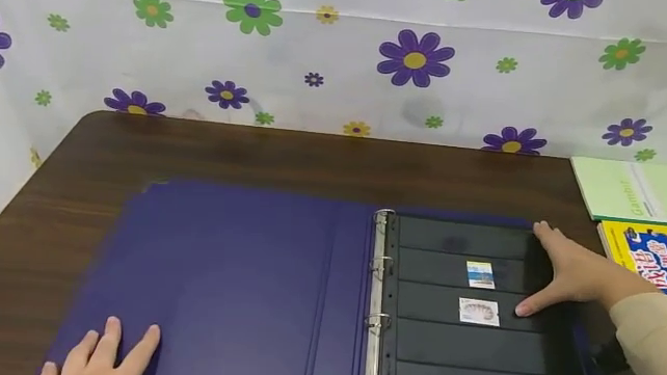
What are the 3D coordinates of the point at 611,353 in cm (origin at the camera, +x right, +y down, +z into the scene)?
(28.1, 18.6, 46.7)

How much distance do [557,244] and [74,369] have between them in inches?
20.23

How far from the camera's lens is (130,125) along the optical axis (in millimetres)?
768

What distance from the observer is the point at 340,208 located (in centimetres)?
64.3

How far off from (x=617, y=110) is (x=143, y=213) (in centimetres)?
66.0

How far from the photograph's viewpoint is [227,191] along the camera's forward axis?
64.4 centimetres

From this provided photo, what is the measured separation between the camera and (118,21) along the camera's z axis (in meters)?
0.659

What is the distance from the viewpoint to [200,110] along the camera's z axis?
0.759m

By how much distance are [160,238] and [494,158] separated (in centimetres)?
50.9

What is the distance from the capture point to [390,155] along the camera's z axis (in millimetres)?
745

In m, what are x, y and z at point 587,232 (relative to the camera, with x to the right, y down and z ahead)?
(0.344, 0.068, 0.635)

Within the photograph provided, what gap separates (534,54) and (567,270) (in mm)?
306

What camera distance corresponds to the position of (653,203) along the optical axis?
68.2 cm

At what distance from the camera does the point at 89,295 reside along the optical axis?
1.756ft

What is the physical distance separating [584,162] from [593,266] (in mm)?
299

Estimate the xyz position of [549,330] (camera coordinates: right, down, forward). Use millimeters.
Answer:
(247, 183, 535)

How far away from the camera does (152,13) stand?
630mm
